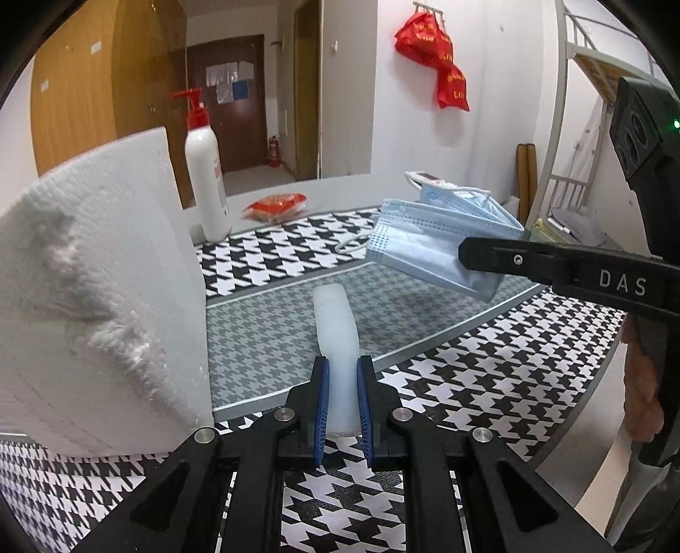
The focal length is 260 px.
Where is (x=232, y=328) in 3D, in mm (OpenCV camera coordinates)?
(-91, 27, 204)

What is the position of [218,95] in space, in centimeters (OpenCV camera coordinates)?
(-162.6, -263.3, 238.6)

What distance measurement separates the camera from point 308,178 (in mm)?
2635

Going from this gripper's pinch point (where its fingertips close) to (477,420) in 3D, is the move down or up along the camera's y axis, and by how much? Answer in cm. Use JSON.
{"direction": "down", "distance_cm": 4.9}

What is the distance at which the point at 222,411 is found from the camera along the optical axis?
0.492ft

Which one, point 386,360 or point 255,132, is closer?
point 386,360

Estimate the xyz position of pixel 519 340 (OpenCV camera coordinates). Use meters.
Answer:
(0.159, 0.040, 0.194)

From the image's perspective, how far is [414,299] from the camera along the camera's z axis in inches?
9.12

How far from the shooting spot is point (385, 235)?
15.8 cm

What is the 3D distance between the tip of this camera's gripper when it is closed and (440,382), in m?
0.08

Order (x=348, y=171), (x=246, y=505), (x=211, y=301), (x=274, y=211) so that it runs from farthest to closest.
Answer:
1. (x=348, y=171)
2. (x=274, y=211)
3. (x=211, y=301)
4. (x=246, y=505)

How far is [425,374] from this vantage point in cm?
17.5

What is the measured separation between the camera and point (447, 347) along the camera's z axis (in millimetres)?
192

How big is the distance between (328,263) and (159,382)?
20.6 cm

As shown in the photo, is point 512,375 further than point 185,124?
No

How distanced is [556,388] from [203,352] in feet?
0.93

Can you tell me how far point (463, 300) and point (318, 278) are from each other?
0.14m

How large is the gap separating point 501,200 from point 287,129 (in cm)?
242.5

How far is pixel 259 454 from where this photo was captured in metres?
0.06

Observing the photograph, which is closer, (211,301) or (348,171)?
(211,301)

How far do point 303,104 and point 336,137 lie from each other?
1053 millimetres

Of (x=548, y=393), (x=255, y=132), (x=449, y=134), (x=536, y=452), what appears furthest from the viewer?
(x=255, y=132)

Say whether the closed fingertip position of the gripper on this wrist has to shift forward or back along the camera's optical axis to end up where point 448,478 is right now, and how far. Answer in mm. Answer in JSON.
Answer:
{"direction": "back", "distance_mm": 80}

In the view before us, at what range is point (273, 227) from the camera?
33.1cm

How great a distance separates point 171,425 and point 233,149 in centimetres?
384.9

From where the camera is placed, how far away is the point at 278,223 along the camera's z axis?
13.28 inches

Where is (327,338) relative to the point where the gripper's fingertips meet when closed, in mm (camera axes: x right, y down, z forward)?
(-7, -13, 2)
